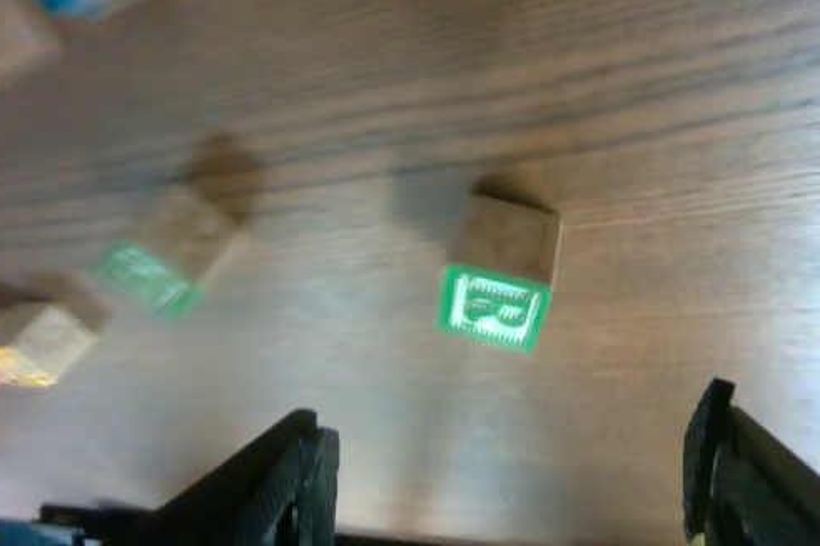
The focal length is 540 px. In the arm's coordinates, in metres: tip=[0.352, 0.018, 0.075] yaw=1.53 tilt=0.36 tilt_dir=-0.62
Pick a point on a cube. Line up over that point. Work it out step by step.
Cube: at (503, 262)
Going straight down, the gripper lands at: (538, 184)
Gap right in the image ~ -0.006 m
Gap up in the image ~ -0.015 m
Image right, in the arm's axes = (cos(yaw), sin(yaw)) = (cos(1.53), sin(1.53)) = (0.041, 0.999)
Image up, in the arm's axes = (-sin(yaw), cos(yaw)) = (-0.999, 0.041)
Move = gap right * image right + gap up * image up = -0.006 * (0.041, 0.999) + (-0.015) * (-0.999, 0.041) = (0.015, -0.007) m
Goal = tip + move = (0.352, 0.018) + (0.015, -0.007) = (0.367, 0.011) m
Length of the move = sqrt(0.015**2 + (-0.007)**2) = 0.017 m
Lined up before the move (within 0.02 m)? 0.017 < 0.02, so yes
